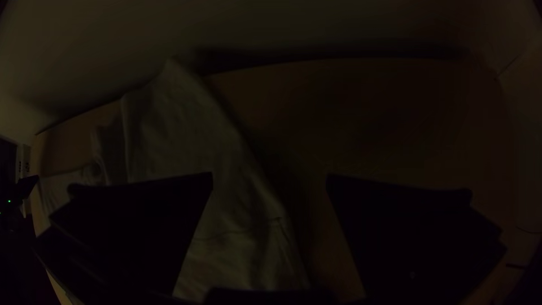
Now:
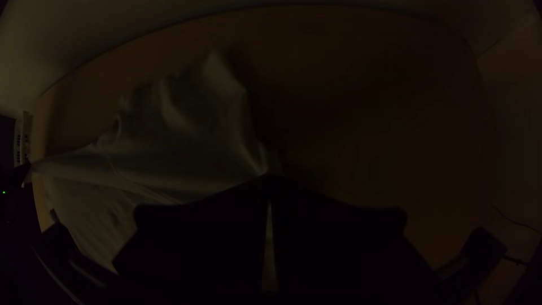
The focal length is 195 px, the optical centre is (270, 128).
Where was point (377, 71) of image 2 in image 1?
[426, 153]
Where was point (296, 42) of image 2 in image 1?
[325, 122]
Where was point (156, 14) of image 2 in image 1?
[137, 68]
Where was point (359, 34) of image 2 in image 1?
[404, 99]
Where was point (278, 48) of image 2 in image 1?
[301, 133]
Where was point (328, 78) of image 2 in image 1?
[369, 176]
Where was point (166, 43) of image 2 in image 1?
[149, 113]
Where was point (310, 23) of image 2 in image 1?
[342, 88]
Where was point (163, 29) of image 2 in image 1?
[145, 91]
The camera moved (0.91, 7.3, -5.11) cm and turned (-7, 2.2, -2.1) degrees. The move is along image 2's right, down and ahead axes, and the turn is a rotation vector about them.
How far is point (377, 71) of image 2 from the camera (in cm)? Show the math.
Match in image 1: (426, 153)
Lens distortion: too large to triangulate
Estimated depth ≈ 18.4 cm
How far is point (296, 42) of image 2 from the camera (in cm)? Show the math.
Match in image 1: (325, 122)
Lens distortion: too large to triangulate
Estimated depth ≈ 19.6 cm
